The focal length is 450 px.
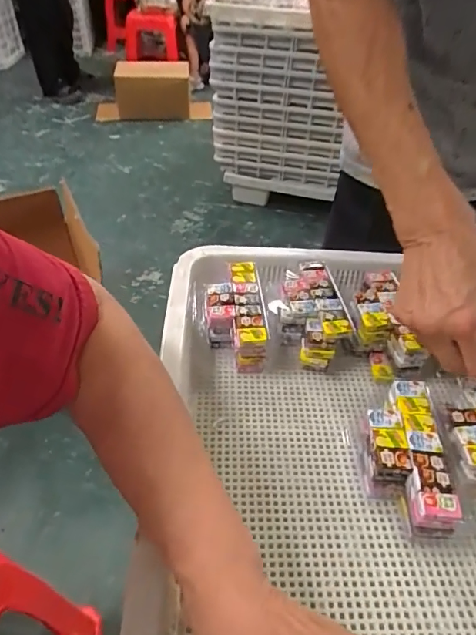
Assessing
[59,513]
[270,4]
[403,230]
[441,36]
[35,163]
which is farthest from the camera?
[35,163]

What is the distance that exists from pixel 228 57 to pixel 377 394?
1546 mm

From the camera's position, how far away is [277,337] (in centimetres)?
47.3

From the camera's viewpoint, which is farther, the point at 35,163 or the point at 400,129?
the point at 35,163

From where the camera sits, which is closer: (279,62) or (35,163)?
(279,62)

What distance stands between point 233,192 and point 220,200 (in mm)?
89

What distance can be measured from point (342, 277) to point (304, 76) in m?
1.374

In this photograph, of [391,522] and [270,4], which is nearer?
[391,522]

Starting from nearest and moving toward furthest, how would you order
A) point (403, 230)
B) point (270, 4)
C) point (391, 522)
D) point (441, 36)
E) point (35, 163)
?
point (391, 522) → point (403, 230) → point (441, 36) → point (270, 4) → point (35, 163)

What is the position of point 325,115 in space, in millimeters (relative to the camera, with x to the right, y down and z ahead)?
(330, -762, 1699)

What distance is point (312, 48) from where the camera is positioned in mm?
1520

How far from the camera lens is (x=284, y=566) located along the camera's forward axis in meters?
0.318

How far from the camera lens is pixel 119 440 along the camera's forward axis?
29.8 cm

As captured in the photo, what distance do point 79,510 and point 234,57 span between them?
1.517 metres

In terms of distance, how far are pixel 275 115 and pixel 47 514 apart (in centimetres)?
153.7

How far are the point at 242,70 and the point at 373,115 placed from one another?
55.55 inches

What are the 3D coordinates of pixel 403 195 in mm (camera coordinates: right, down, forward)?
(139, -102, 378)

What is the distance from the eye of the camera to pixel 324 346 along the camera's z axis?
43.4 centimetres

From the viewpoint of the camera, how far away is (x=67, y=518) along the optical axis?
1.051 meters

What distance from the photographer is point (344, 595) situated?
0.308 metres

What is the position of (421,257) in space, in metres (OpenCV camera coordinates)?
(0.150, -0.050, 0.369)

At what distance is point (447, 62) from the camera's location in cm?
48.6

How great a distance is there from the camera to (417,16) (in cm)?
46.9
